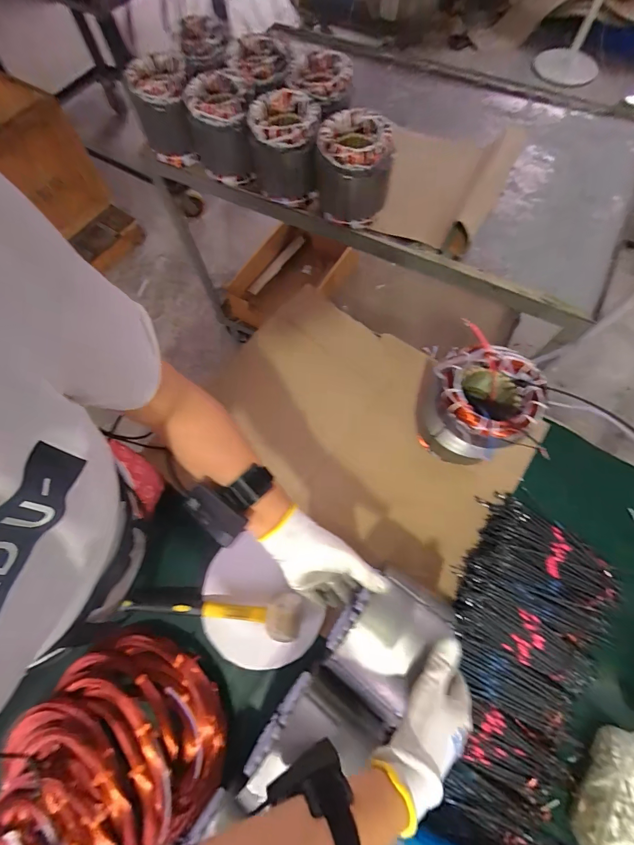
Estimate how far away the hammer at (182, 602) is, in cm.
52.1
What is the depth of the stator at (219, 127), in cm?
77.1
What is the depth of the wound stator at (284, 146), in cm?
75.2
